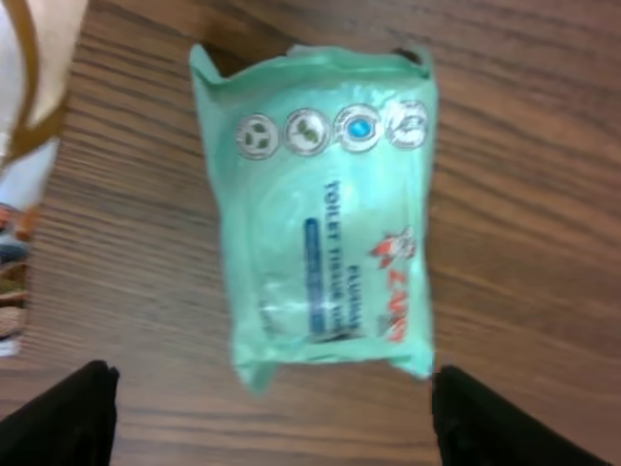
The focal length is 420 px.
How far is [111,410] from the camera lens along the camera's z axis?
87 millimetres

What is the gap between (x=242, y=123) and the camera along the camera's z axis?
0.12 meters

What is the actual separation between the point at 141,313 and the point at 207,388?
48 mm

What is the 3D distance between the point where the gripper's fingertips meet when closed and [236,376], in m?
0.10

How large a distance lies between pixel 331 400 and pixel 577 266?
0.12 meters

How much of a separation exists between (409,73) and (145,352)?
0.15 metres

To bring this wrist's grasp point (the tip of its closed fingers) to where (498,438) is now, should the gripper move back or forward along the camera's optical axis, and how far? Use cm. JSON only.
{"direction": "back", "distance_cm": 2.3}

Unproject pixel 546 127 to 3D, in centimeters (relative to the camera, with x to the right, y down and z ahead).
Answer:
(8.4, -3.8, 15.5)

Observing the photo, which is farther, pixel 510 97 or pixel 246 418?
pixel 246 418

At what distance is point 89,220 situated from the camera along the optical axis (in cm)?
15.5

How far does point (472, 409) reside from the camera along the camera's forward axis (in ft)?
0.26

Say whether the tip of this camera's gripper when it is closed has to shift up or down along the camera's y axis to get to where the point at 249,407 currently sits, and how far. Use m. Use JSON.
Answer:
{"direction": "down", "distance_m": 0.048}

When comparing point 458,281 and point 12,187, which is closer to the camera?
point 12,187

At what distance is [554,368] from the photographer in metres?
0.20

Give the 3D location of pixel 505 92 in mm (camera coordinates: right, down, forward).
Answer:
(67, -49, 149)

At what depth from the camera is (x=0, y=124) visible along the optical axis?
0.13 metres

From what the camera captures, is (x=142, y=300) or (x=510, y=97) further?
(x=142, y=300)

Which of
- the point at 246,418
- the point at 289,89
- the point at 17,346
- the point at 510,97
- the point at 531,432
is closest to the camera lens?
the point at 531,432

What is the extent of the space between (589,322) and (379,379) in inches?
3.73

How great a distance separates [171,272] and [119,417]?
0.09 metres

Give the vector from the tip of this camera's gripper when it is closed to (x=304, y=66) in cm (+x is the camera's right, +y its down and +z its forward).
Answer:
(0.5, -8.3, 2.8)

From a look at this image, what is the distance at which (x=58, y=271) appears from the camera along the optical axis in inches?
6.38

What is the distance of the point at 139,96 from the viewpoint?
5.48 inches

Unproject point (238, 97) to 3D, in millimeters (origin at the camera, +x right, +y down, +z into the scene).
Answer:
(-22, -40, 123)

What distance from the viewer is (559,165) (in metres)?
0.16

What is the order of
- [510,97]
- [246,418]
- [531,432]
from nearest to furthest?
[531,432]
[510,97]
[246,418]

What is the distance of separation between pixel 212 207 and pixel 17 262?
77mm
